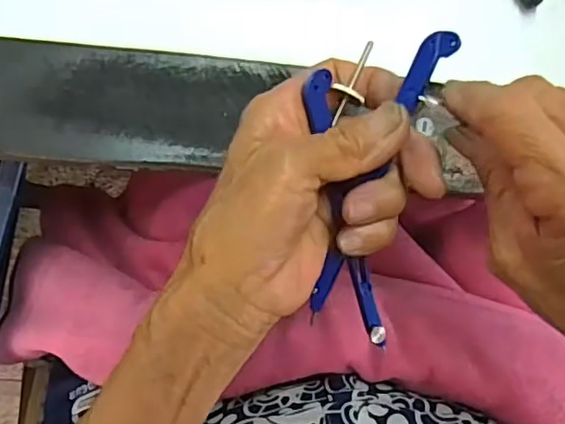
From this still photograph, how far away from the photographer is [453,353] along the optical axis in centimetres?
33.0

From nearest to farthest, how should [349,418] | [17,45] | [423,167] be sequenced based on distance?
[423,167], [17,45], [349,418]

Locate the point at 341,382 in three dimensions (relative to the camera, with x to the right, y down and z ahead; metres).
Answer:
(0.036, 0.102, 0.340)

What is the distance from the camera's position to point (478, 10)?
1.016 feet

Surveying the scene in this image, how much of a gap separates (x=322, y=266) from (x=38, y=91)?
0.151 m

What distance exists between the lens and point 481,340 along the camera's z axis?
33.1cm

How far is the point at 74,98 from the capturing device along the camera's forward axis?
0.266 metres

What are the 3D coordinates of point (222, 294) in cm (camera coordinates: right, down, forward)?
(-2.2, 3.0, 20.7)

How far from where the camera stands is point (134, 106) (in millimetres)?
269

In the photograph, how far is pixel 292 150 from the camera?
8.07 inches

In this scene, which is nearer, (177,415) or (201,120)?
(177,415)

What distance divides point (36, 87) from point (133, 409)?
0.490ft

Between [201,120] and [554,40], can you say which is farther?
[554,40]

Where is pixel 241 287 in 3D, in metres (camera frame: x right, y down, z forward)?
(-0.015, 0.027, 0.207)

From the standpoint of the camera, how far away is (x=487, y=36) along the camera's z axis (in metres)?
0.313

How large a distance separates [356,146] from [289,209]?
0.037 metres

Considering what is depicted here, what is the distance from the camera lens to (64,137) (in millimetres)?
265

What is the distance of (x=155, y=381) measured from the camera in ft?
0.706

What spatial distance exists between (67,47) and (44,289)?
0.569 ft

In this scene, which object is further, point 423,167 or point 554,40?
point 554,40

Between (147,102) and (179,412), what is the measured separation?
5.47 inches

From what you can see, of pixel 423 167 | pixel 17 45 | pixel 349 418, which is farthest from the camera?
pixel 349 418

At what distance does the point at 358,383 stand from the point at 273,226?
17.7 centimetres
